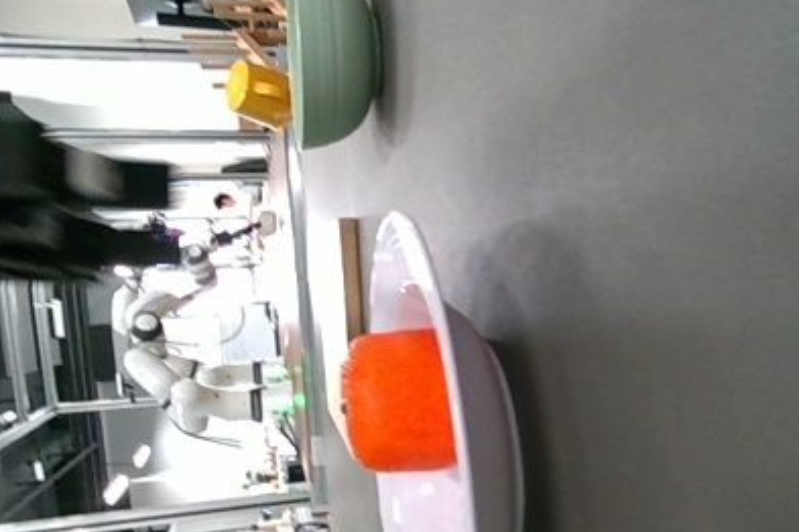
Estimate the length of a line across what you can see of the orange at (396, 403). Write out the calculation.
Real size ≈ 5.8 cm
Edges: (388, 332), (404, 469)
Apparent size = √((404 − 388)² + (469 − 332)²) = 138 px
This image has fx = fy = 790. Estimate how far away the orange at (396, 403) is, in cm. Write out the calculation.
Depth = focal length × real size ÷ apparent size = 790 × 5.8 ÷ 138 = 33.2 cm
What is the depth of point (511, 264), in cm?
29.8
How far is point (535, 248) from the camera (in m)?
0.27
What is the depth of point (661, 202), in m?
0.18
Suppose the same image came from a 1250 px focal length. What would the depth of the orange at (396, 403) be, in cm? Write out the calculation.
Depth = focal length × real size ÷ apparent size = 1250 × 5.8 ÷ 138 = 52.5 cm
